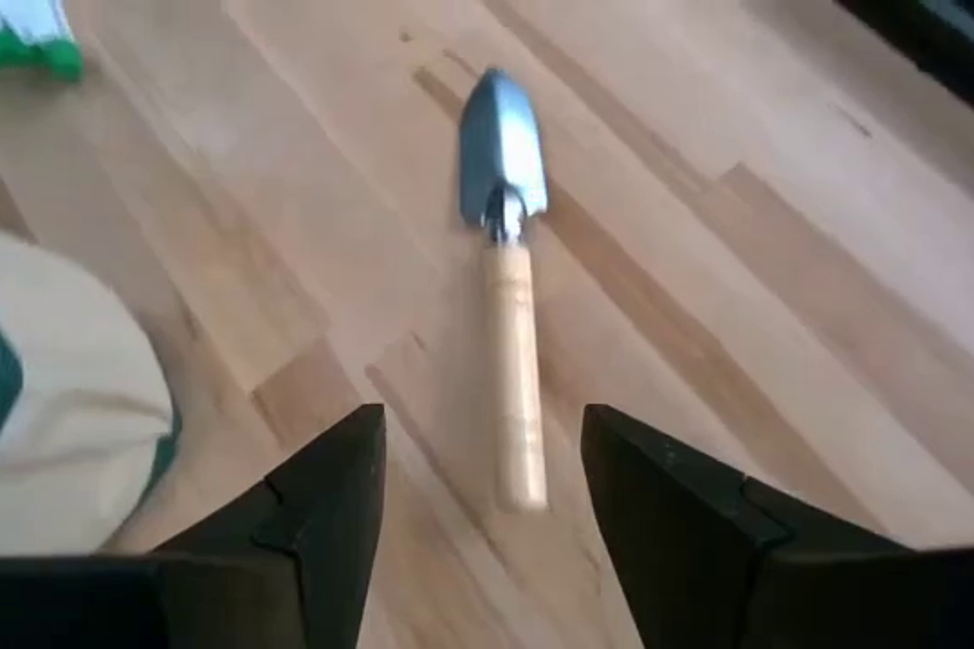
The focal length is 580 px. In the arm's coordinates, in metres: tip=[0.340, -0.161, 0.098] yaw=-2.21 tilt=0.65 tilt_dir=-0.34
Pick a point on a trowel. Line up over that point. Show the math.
Trowel: pixel (502, 161)
Spot straight below the gripper: (527, 444)
Offset right in the picture: about -0.007 m
Offset up in the picture: about 0.110 m
Picture right, in the arm's axes = (cos(yaw), sin(yaw)) = (cos(-2.21), sin(-2.21)) = (-0.597, -0.803)
Picture up, in the arm's axes = (-sin(yaw), cos(yaw)) = (0.803, -0.597)
Move = offset right * picture right + offset up * picture up = -0.007 * (-0.597, -0.803) + 0.110 * (0.803, -0.597) = (0.093, -0.060) m
Goal = tip + move = (0.340, -0.161) + (0.093, -0.060) = (0.433, -0.221) m
Length of the move = sqrt(0.093^2 + (-0.060)^2) = 0.111 m
Already lined up (within 0.02 m)? 0.111 >= 0.02, so no
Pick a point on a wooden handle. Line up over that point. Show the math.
Wooden handle: pixel (509, 260)
Spot straight below the gripper: (527, 444)
Offset right in the picture: about -0.004 m
Offset up in the picture: about 0.066 m
Picture right, in the arm's axes = (cos(yaw), sin(yaw)) = (cos(-2.21), sin(-2.21)) = (-0.597, -0.803)
Picture up, in the arm's axes = (-sin(yaw), cos(yaw)) = (0.803, -0.597)
Move = offset right * picture right + offset up * picture up = -0.004 * (-0.597, -0.803) + 0.066 * (0.803, -0.597) = (0.055, -0.036) m
Goal = tip + move = (0.340, -0.161) + (0.055, -0.036) = (0.395, -0.197) m
Length of the move = sqrt(0.055^2 + (-0.036)^2) = 0.066 m
Already lined up (within 0.02 m)? 0.066 >= 0.02, so no
